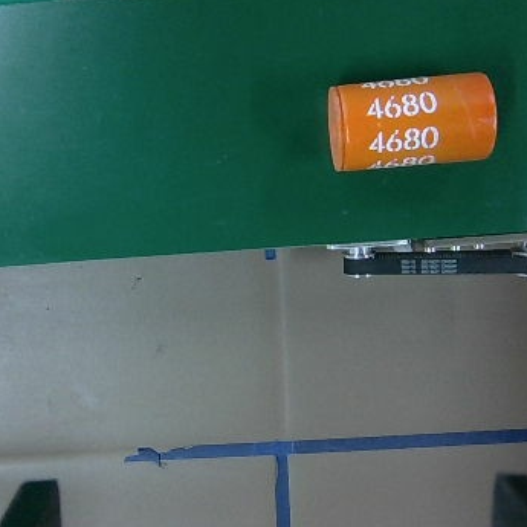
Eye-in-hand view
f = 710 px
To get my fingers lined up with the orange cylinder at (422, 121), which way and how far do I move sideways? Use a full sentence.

The left-right offset of the orange cylinder at (422, 121) with respect to the end effector is 9.3 centimeters to the right.

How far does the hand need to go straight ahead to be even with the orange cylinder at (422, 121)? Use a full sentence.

Along the gripper's pointing direction, the orange cylinder at (422, 121) lies ahead of the fingertips by 21.9 centimeters.

